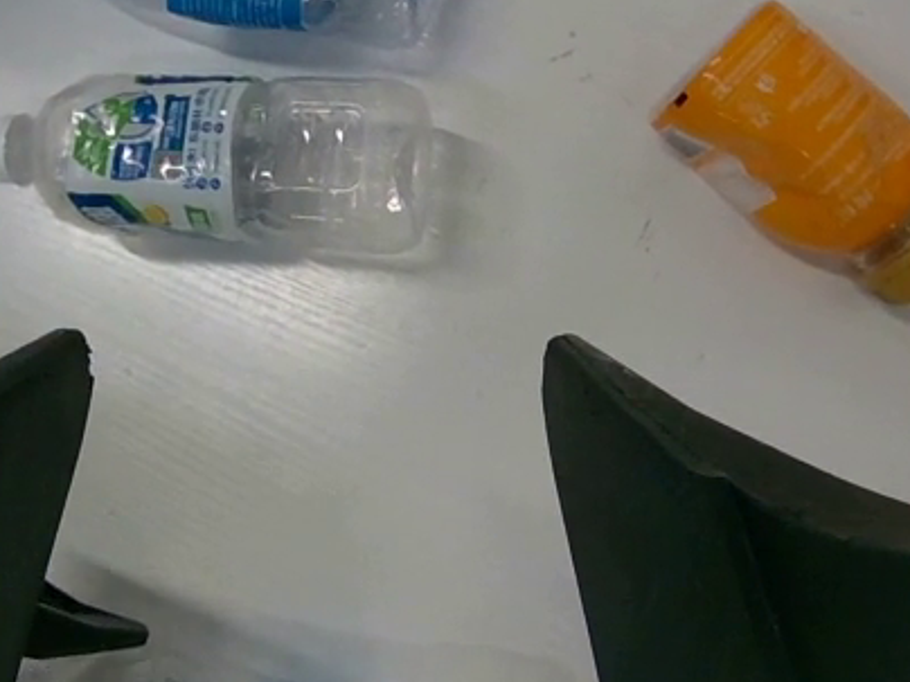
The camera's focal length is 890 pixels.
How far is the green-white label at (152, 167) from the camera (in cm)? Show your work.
Physical size ≈ 5.9 cm
Endpoints: (149, 225), (159, 79)
Size in the image = √((159 - 149)² + (225 - 79)²) = 146 px
Distance from the camera = focal length × physical size / size in the image = 890 × 5.9 / 146 = 36.0 cm
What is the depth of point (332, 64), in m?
0.407
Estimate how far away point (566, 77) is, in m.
0.385
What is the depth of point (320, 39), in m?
0.410
